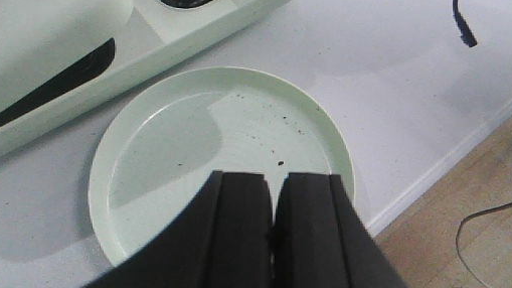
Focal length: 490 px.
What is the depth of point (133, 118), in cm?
37.2
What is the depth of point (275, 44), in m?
0.45
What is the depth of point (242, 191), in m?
0.11
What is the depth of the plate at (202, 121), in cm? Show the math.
Physical span ≈ 18.1 cm
Opposite edges: (89, 185), (329, 118)
Apparent span = √((329 − 89)² + (185 − 118)²) = 249 px
Depth = focal length × physical span ÷ apparent span = 490 × 18.1 ÷ 249 = 35.6 cm
